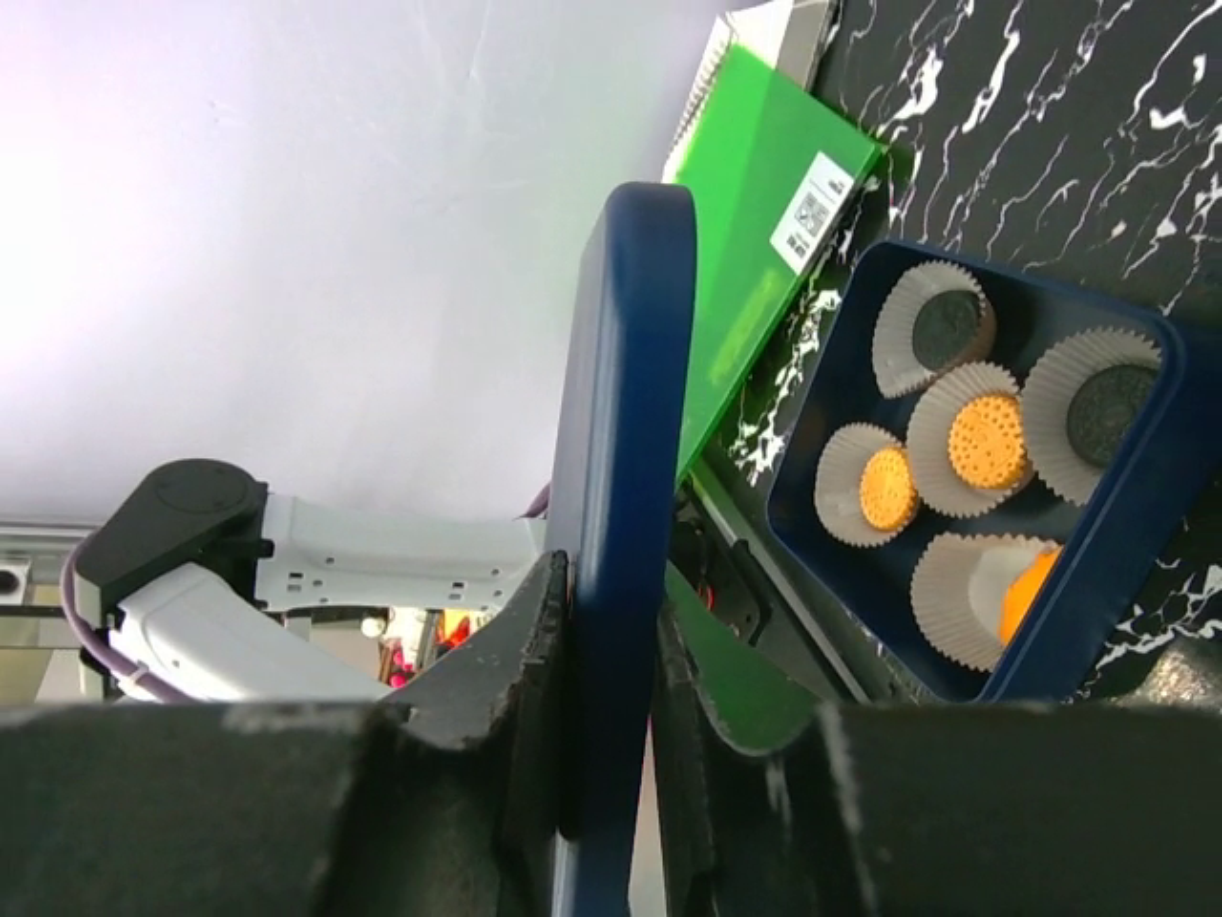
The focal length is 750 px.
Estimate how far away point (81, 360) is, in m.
0.694
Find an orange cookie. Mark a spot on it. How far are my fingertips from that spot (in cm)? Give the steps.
Where the fingertips would meet: at (609, 564), depth ≈ 14.9 cm
Orange cookie: at (986, 444), depth ≈ 37.8 cm
Ahead = object depth - fingertip depth = 37.8 - 14.9 = 22.9 cm
Right of the fingertips ≈ 18.8 cm
Down from the fingertips ≈ -3.1 cm
Straight-line distance = √(ahead² + right² + down²) = √(22.9² + 18.8² + (-3.1)²) = 29.8 cm
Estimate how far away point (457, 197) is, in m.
0.704
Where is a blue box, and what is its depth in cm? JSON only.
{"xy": [1114, 535], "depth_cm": 29.3}
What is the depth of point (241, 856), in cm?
3.0
